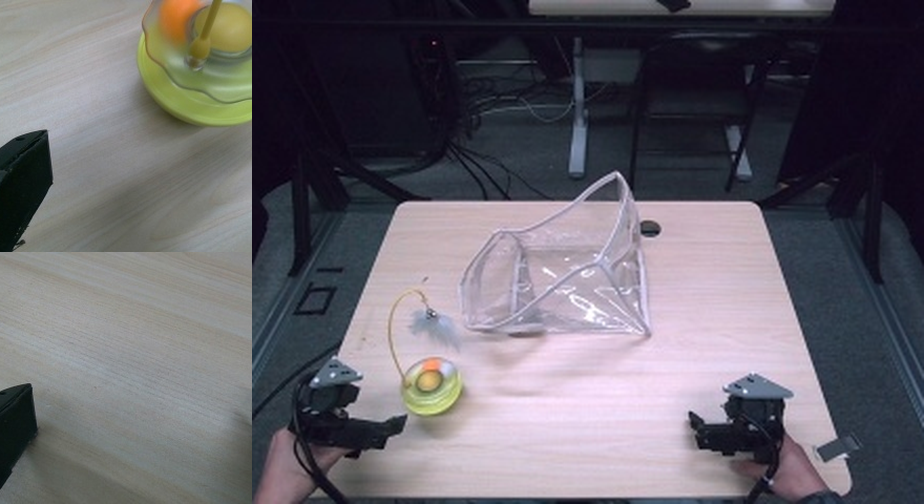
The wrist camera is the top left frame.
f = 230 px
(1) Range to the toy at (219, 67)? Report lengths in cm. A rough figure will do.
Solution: 10 cm
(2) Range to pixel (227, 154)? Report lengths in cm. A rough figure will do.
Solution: 15 cm
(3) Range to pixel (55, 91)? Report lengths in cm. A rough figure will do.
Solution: 17 cm
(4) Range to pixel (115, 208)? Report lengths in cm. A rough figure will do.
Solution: 14 cm
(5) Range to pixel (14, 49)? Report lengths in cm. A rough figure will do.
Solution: 18 cm
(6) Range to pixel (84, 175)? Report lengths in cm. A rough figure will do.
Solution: 15 cm
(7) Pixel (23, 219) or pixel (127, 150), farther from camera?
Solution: Pixel (127, 150)
